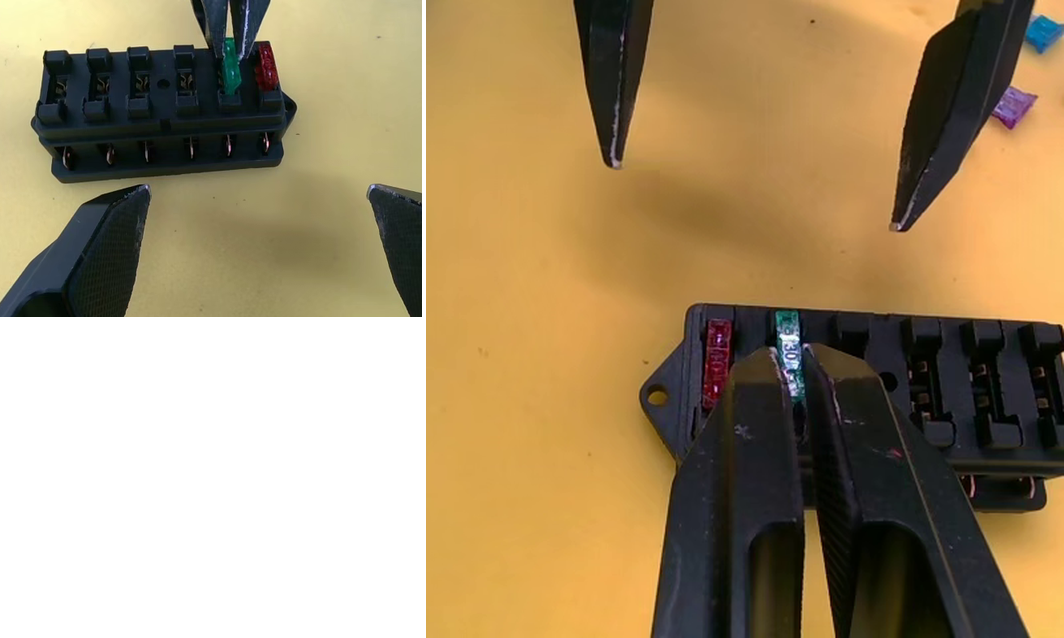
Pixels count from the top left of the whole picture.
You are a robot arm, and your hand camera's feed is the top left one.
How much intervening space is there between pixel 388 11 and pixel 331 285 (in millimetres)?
167

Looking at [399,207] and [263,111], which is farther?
[263,111]

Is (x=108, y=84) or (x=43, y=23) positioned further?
(x=43, y=23)

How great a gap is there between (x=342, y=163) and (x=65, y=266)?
118 millimetres

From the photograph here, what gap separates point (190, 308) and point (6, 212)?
0.082m

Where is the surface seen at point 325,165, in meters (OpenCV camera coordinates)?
(0.050, 0.003, 0.138)

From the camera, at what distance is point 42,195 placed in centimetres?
13.4

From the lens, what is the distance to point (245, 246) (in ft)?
0.407

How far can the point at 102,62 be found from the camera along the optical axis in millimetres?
127

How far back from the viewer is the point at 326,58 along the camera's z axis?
167 millimetres

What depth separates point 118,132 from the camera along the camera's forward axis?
0.402 feet

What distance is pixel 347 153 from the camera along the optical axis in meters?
0.141

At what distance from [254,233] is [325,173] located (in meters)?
0.042

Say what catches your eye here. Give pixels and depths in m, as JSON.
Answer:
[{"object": "red fuse", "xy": [266, 67], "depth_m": 0.123}, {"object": "green fuse", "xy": [229, 74], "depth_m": 0.116}]

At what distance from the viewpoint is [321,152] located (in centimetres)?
14.2

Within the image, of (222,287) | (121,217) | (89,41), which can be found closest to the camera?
(121,217)

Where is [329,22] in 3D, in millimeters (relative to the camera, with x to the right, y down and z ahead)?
(68, -77, 180)

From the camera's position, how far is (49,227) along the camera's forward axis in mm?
127
